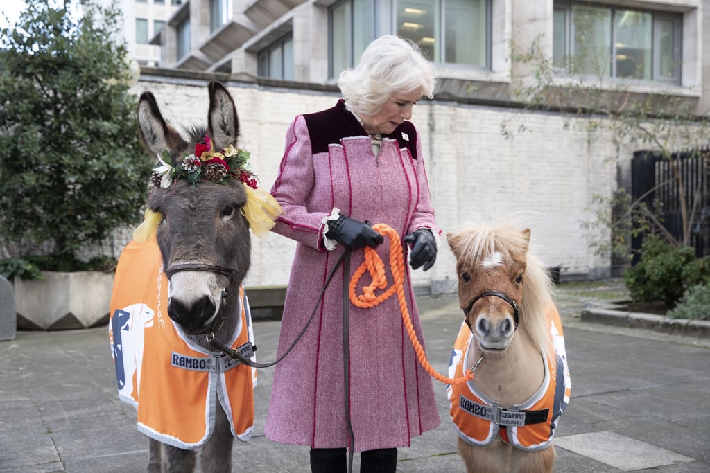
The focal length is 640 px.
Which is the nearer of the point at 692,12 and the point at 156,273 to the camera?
the point at 156,273

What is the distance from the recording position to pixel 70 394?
18.0ft

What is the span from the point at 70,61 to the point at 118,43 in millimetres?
1802

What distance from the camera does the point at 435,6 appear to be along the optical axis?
47.5ft

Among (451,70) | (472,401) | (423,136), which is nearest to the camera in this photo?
(472,401)

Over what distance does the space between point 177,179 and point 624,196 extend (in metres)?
12.7

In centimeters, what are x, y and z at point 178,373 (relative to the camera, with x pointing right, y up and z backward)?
(-70, -54, -255)

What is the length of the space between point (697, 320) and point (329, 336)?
7072 millimetres

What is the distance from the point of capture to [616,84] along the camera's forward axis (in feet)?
47.1

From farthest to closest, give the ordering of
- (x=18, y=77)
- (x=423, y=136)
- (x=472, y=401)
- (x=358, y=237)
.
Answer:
(x=423, y=136)
(x=18, y=77)
(x=472, y=401)
(x=358, y=237)

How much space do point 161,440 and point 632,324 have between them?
777 centimetres

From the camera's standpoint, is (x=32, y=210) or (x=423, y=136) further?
(x=423, y=136)

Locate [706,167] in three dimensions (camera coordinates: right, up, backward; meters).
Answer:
(5.78, 1.14, -10.59)

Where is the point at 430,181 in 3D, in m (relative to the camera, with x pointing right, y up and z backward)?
(1.39, 1.03, -11.91)

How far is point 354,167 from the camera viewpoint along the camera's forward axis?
2.55m

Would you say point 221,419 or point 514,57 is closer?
point 221,419

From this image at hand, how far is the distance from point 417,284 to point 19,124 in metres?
7.04

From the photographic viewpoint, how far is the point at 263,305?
9414mm

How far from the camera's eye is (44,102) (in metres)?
8.59

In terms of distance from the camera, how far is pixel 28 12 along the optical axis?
8.63 metres

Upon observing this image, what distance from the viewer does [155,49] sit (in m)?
57.0

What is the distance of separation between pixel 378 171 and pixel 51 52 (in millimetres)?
7643

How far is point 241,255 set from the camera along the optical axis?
2451mm
